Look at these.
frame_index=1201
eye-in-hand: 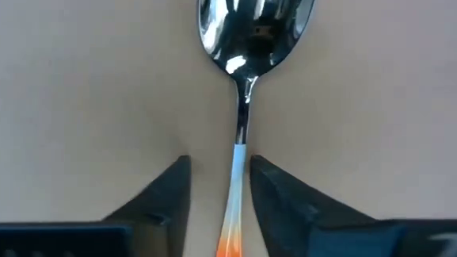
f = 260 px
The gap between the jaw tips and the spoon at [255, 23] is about 5.8 cm.
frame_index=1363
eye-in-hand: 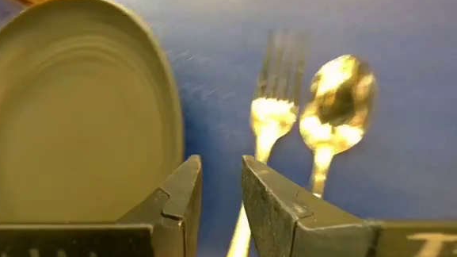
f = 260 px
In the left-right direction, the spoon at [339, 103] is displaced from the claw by 7.1 cm to the right.
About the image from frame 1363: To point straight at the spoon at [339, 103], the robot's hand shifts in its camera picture up.
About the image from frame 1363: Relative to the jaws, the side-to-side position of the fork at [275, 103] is 3.7 cm to the right.
